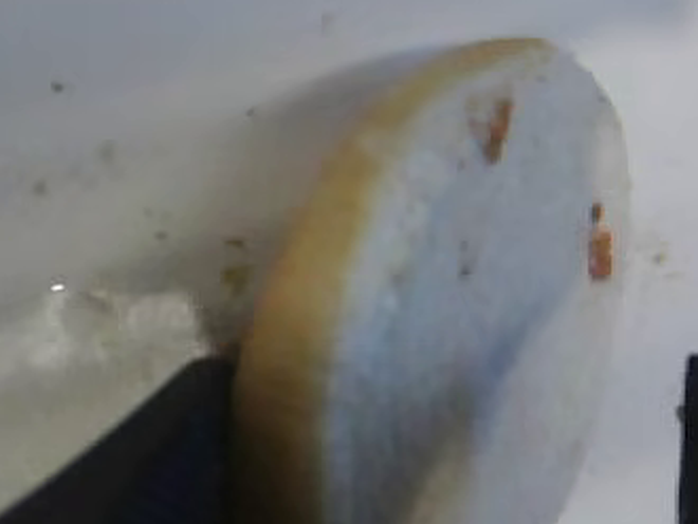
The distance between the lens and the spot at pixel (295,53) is 0.16 metres.
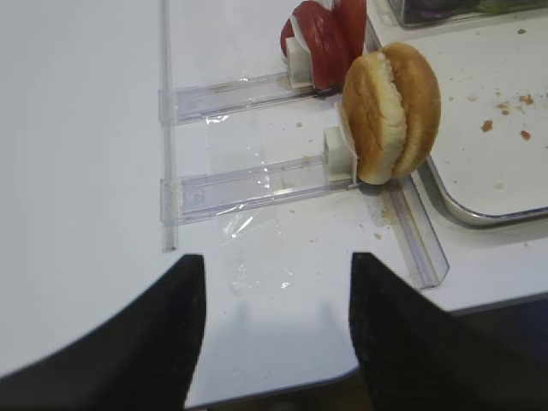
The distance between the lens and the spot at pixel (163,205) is 0.33 metres.
